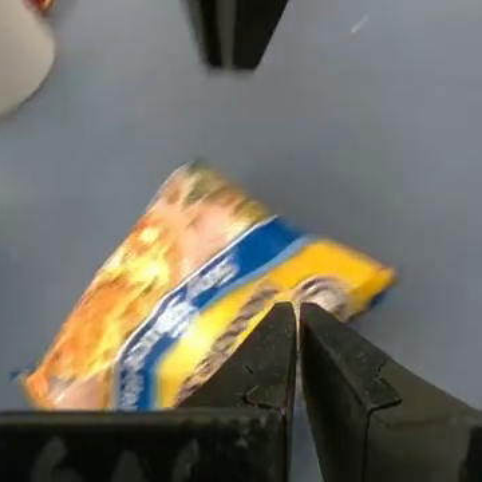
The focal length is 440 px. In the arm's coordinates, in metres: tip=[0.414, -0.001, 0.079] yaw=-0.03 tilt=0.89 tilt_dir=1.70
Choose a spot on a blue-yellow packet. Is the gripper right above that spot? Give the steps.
Blue-yellow packet: pixel (213, 260)
Where the gripper would land: (319, 387)
Offset right in the image ~ -0.035 m
Offset up in the image ~ 0.042 m
Image right, in the arm's axes = (cos(yaw), sin(yaw)) = (cos(-0.03), sin(-0.03)) = (1.000, -0.030)
Image up, in the arm's axes = (-sin(yaw), cos(yaw)) = (0.030, 1.000)
Move = offset right * image right + offset up * image up = -0.035 * (1.000, -0.030) + 0.042 * (0.030, 1.000) = (-0.034, 0.043) m
Target = tip + move = (0.414, -0.001) + (-0.034, 0.043) = (0.380, 0.042) m
Distance to move = sqrt((-0.034)**2 + 0.043**2) = 0.055 m
Lined up (within 0.02 m)? 0.055 >= 0.02, so no
